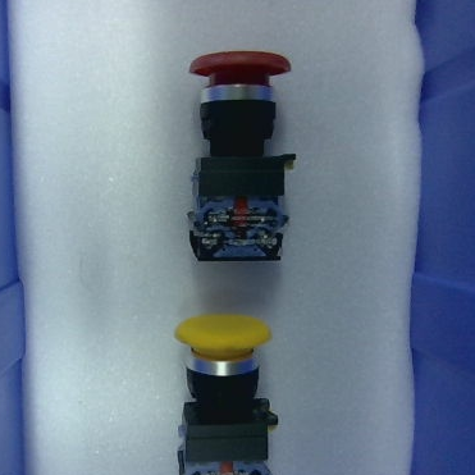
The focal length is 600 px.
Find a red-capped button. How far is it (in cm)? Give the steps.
Location: (236, 65)
Edge pixels: (190, 68), (289, 68)
Apparent span = 289 − 190 = 99 px
Actual span ≈ 3.7 cm
Depth = focal length × actual span ÷ apparent span = 600 × 3.7 ÷ 99 = 22.4 cm
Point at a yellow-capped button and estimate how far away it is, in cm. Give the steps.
Location: (217, 337)
Edge pixels: (176, 336), (270, 336)
Apparent span = 270 − 176 = 94 px
Actual span ≈ 3.9 cm
Depth = focal length × actual span ÷ apparent span = 600 × 3.9 ÷ 94 = 24.9 cm
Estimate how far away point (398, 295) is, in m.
0.27
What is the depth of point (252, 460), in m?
0.24
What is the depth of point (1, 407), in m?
0.24
